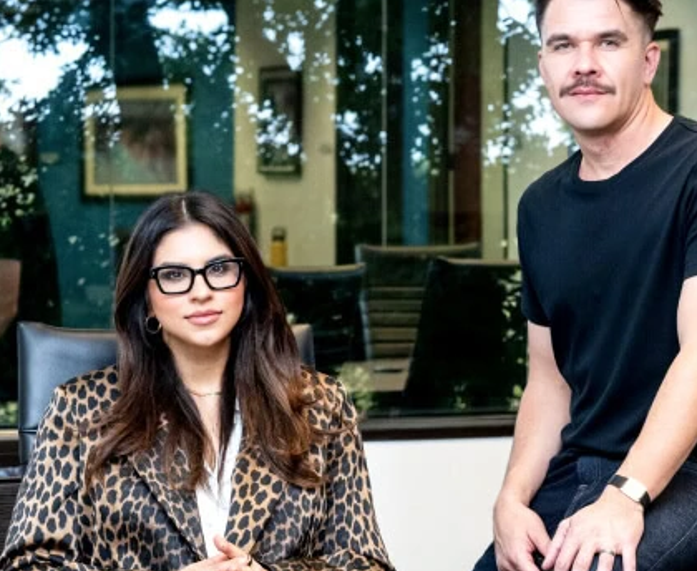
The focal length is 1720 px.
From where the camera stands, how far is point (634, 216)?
2.65 m

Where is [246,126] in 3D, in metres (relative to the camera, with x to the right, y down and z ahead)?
(-0.27, -0.43, 4.64)

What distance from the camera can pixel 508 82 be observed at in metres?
4.71

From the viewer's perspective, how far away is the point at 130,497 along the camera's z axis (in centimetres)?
270

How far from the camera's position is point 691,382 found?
97.1 inches

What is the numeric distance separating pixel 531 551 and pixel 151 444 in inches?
24.6

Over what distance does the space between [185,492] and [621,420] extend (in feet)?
2.28

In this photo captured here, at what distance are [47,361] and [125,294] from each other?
0.29 meters

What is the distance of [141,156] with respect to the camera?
4515mm

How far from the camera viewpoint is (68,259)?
172 inches

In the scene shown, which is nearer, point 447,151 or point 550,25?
point 550,25

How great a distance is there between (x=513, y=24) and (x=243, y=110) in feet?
2.56

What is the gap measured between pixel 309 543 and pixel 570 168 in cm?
76

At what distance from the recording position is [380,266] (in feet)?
15.2

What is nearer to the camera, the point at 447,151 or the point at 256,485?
the point at 256,485

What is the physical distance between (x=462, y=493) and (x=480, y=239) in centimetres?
84

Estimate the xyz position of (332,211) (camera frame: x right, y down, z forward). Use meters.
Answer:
(-0.04, -0.20, 4.67)

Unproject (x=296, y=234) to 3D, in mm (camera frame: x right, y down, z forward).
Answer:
(-141, -136, 4631)

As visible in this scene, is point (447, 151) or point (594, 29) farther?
point (447, 151)

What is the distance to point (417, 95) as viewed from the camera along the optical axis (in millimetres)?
4714

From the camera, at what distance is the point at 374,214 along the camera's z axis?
184 inches
